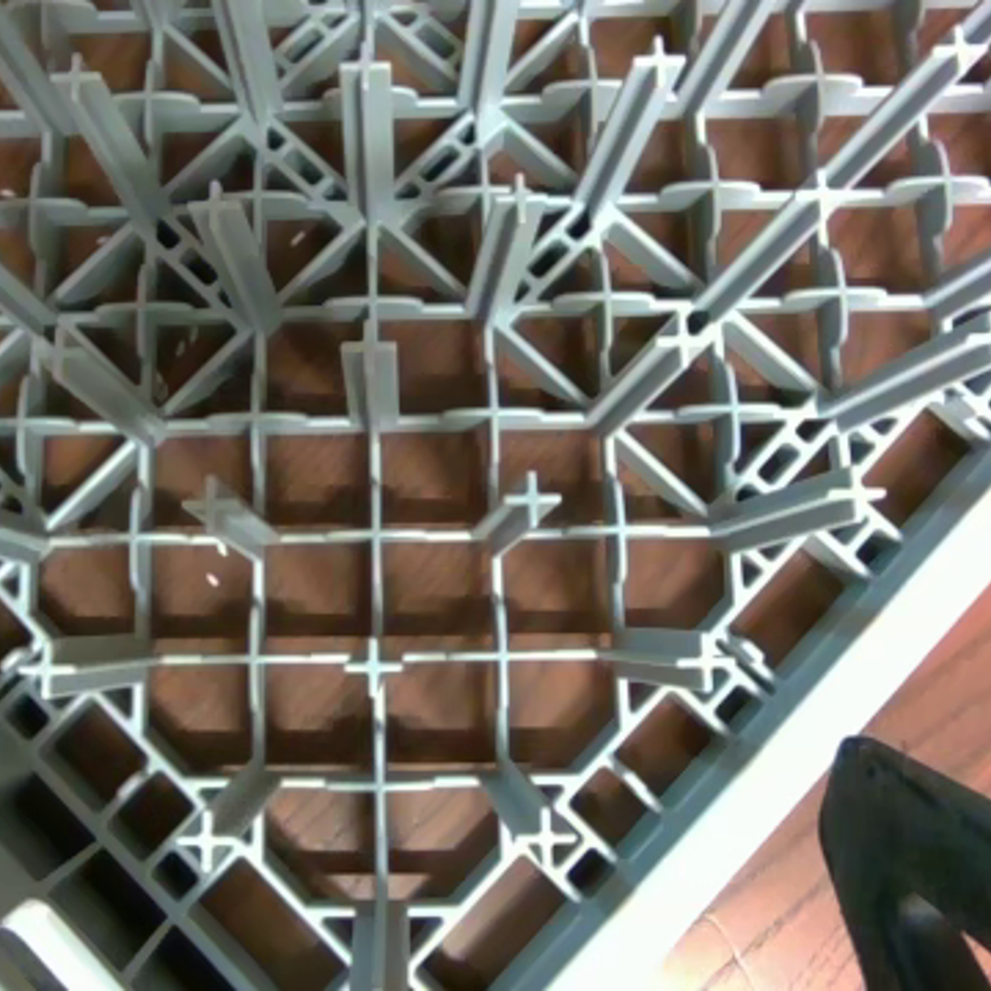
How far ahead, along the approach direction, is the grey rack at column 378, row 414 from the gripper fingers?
That'd be 0.178m.
